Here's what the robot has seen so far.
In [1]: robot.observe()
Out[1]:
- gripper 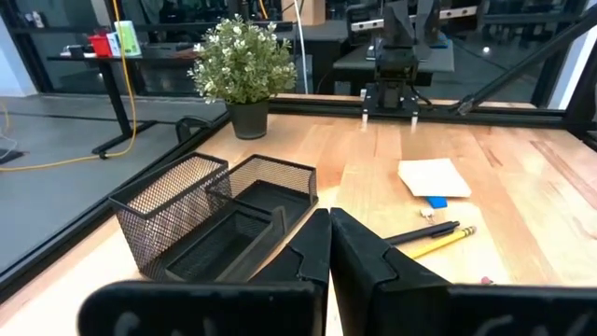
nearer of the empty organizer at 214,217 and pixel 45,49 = the empty organizer at 214,217
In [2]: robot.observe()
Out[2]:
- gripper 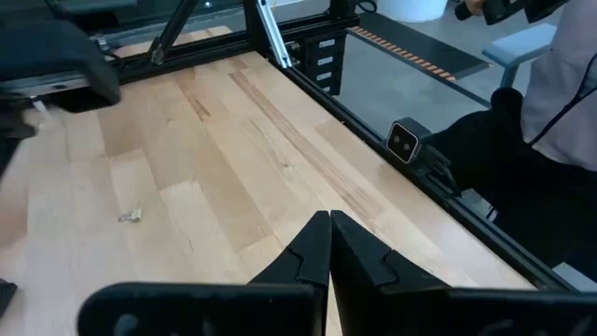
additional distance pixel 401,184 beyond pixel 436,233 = 0.05 m
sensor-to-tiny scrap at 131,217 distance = 0.35 m
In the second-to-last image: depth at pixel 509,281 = 0.29 m
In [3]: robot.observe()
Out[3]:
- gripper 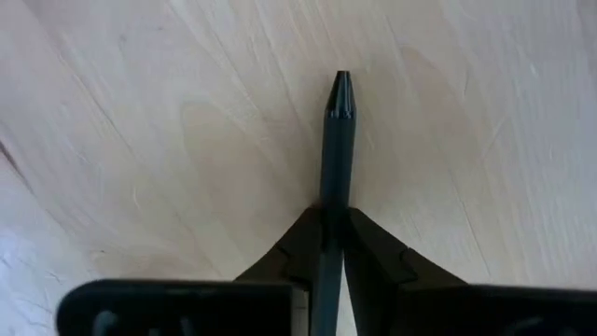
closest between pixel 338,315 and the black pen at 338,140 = the black pen at 338,140
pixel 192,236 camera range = 0.10 m
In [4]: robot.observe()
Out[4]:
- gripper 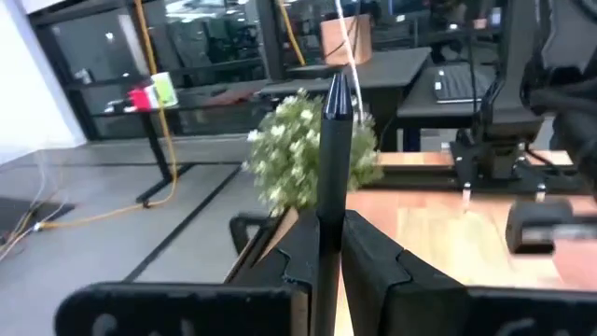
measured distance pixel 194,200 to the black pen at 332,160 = 2.41 m
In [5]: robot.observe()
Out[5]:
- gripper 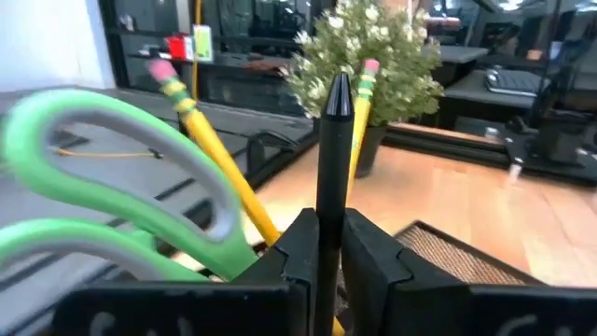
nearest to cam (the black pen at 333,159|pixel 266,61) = the black pen at 333,159
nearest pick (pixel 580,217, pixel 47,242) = pixel 47,242
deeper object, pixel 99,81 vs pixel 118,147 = pixel 99,81
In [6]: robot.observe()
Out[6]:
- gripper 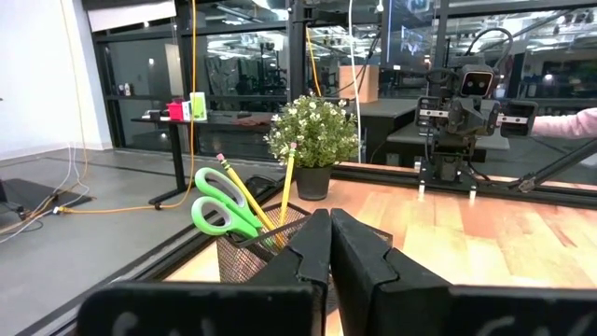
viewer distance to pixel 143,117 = 2.44 m
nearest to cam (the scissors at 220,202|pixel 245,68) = the scissors at 220,202
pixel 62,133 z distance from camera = 3.74 m
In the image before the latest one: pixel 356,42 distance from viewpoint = 0.32 m
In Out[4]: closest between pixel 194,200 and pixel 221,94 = pixel 221,94
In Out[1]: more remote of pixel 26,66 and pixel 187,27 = pixel 26,66
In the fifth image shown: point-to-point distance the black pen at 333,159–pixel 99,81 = 4.61 m
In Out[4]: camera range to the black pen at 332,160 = 0.09 m
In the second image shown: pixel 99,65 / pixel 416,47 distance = 2.87 m
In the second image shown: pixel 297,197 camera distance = 0.37 m
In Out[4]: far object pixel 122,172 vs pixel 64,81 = pixel 64,81
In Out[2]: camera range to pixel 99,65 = 0.16 m
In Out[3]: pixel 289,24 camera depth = 0.08 m
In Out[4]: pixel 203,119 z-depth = 3.50 m
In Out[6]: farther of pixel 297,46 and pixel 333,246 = pixel 297,46
